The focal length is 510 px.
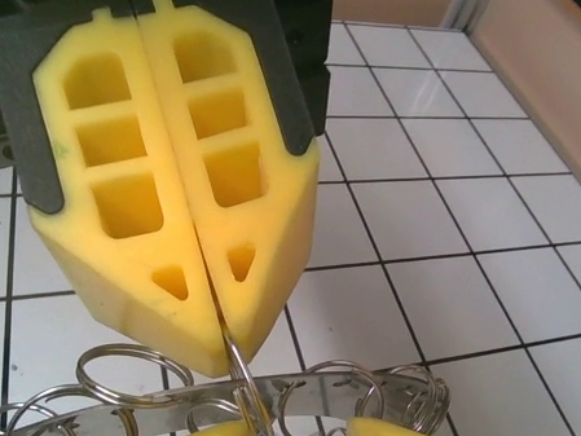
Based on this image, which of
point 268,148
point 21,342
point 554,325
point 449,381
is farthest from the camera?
point 554,325

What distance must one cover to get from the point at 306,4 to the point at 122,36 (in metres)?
0.06

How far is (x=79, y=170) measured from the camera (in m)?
0.09

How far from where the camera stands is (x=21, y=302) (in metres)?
0.36

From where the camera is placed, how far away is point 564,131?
0.68m

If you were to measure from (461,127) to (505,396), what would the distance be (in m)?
0.34

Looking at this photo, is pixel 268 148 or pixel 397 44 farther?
pixel 397 44

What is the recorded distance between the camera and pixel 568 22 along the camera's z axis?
2.211 feet

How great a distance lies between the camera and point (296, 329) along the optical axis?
0.39 meters

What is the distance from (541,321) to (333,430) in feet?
0.77

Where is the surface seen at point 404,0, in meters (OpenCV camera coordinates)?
(0.172, -0.327, 0.797)

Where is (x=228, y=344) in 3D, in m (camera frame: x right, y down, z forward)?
(-0.010, 0.021, 0.083)

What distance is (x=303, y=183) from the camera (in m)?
0.09

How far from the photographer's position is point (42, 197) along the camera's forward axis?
83 mm

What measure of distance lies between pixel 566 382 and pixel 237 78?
43.3cm

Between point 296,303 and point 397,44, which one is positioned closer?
point 296,303

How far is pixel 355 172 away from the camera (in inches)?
20.84
